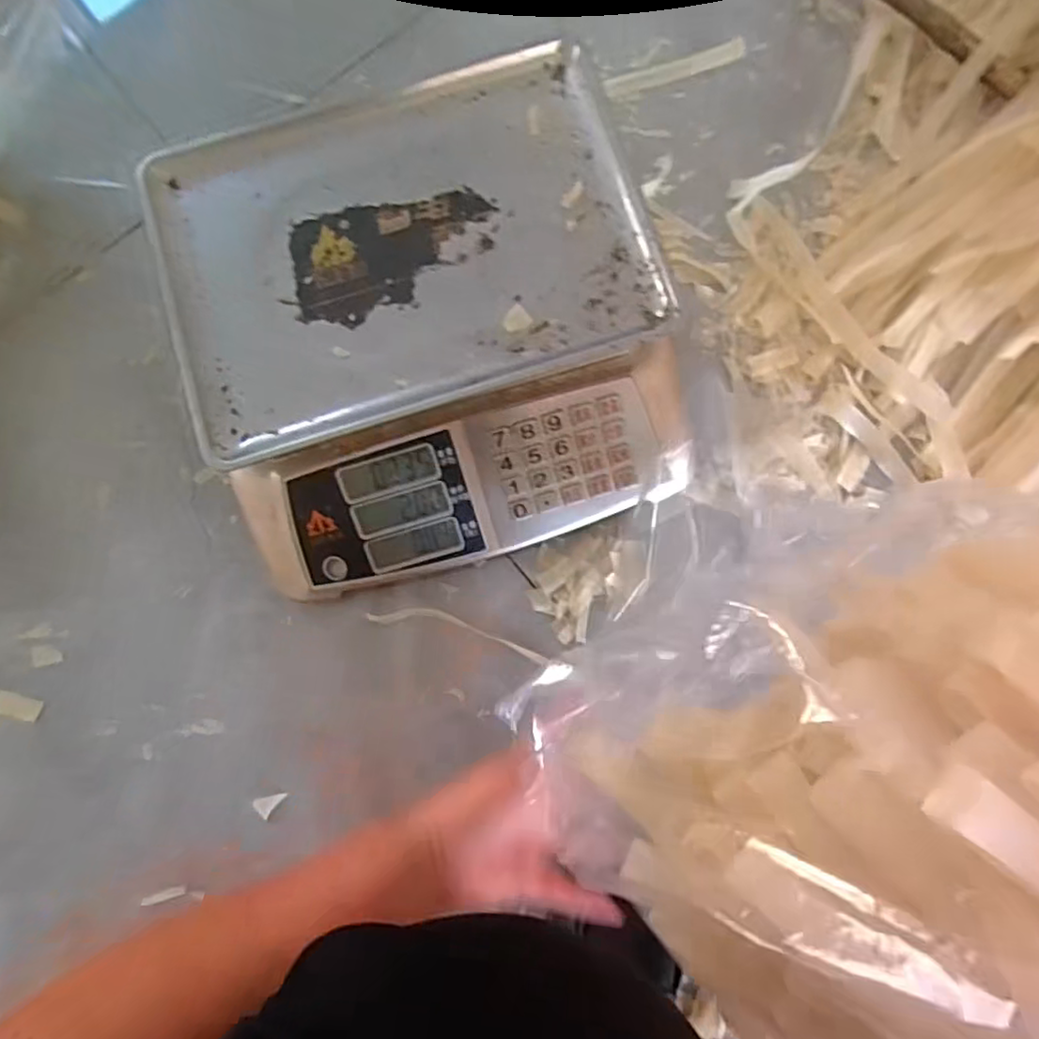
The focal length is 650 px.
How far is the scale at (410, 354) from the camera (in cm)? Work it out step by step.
Opposite edges: (185, 400), (666, 266)
Real span: about 38.6 cm
Span in pixels = sqrt((666 - 185)^2 + (400 - 266)^2) = 499 px
Distance from the camera = focal length * real span / span in pixels = 650 * 38.6 / 499 = 50.3 cm
